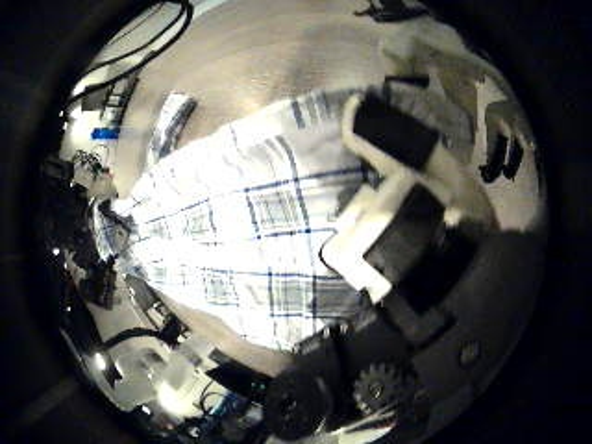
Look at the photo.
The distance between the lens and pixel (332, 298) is 110 millimetres.
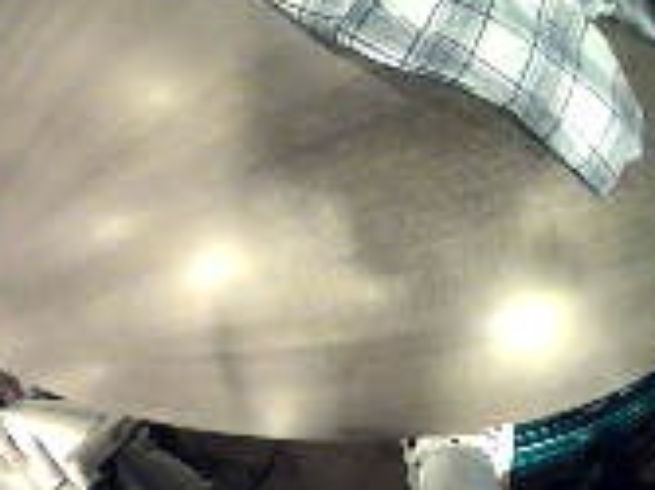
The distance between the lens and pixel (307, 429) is 245 millimetres.
